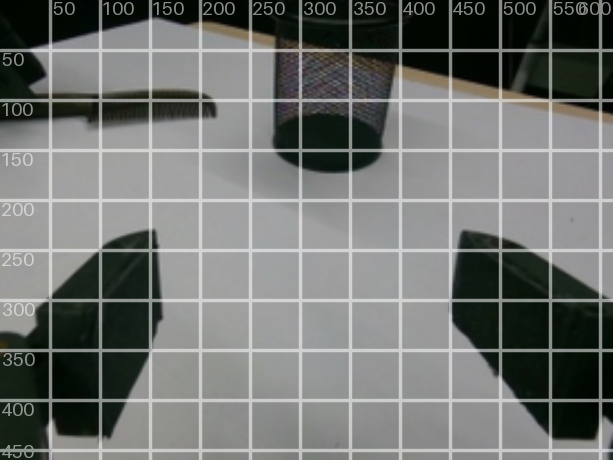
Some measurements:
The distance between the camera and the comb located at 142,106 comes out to 340 mm.
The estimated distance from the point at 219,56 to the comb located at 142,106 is 167 mm.
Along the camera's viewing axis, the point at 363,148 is 292 mm out.
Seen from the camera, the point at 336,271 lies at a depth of 222 mm.
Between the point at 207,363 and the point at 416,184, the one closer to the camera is the point at 207,363.
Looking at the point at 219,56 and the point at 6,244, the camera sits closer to the point at 6,244.
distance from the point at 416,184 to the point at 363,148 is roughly 44 mm
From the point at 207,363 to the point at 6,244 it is 143 mm.
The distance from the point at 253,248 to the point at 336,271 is 47 mm.
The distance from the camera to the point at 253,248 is 230 mm.
